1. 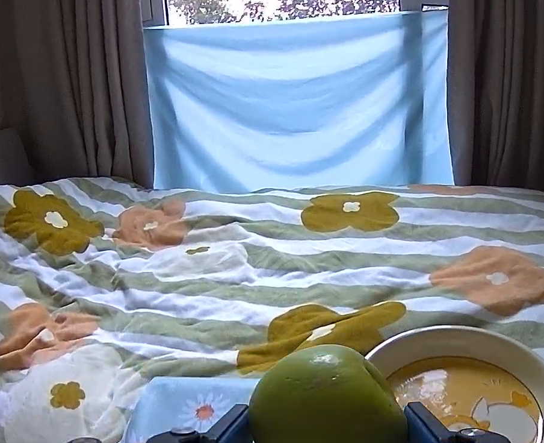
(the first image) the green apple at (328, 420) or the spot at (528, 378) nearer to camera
the green apple at (328, 420)
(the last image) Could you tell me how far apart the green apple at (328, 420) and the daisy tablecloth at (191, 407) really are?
34.0 cm
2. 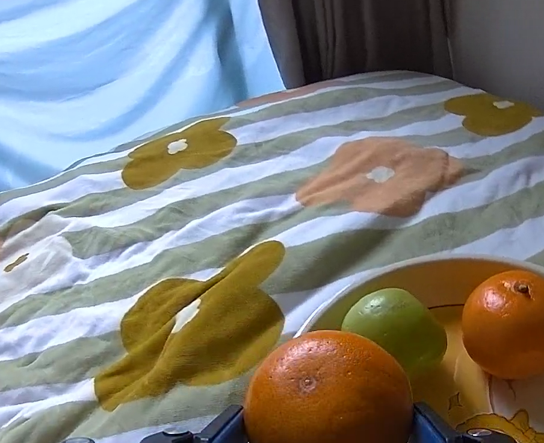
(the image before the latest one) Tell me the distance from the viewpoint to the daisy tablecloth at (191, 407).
41.9 cm
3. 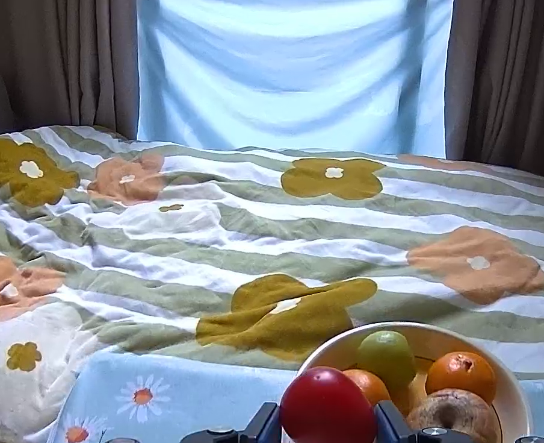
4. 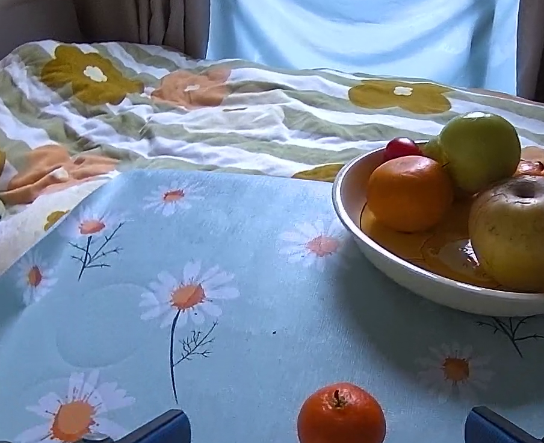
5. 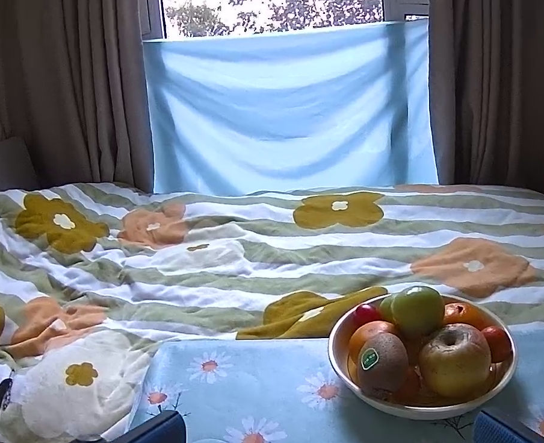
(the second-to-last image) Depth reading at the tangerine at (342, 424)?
16.0 cm
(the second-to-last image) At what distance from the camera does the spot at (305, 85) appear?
116.4 cm
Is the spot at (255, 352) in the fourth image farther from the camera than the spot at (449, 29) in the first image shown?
no
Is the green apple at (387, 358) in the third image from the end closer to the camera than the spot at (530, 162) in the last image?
yes
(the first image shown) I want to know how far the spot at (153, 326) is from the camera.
89.2 cm
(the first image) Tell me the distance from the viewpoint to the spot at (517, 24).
122.5 cm
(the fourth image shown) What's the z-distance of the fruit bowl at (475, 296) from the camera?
21.0 cm
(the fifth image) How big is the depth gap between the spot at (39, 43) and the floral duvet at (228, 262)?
36.2 cm
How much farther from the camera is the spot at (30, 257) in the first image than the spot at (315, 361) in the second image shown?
96.5 cm
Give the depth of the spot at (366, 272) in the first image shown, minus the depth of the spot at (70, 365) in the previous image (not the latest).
73.6 cm
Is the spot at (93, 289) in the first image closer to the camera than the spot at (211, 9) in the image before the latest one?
yes
